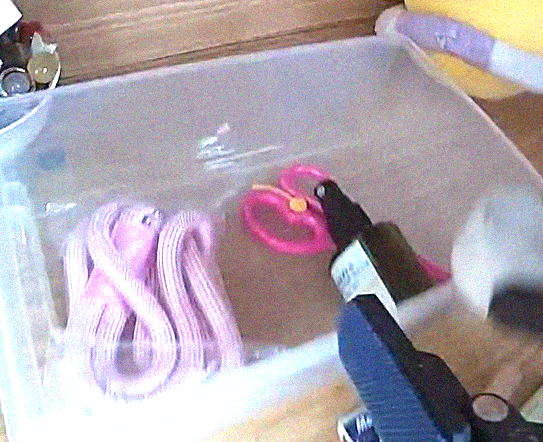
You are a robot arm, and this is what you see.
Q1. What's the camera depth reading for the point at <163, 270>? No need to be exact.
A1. 23 centimetres

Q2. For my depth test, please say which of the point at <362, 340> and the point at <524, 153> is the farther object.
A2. the point at <524, 153>

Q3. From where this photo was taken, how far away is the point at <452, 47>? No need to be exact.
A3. 33 centimetres

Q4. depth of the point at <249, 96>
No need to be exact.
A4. 28 centimetres

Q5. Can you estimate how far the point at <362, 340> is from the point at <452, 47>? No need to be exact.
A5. 28 centimetres

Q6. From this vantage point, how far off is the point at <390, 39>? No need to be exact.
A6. 30 centimetres

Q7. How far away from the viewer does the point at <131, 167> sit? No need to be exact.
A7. 28 centimetres

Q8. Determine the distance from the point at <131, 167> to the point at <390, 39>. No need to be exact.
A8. 17 centimetres

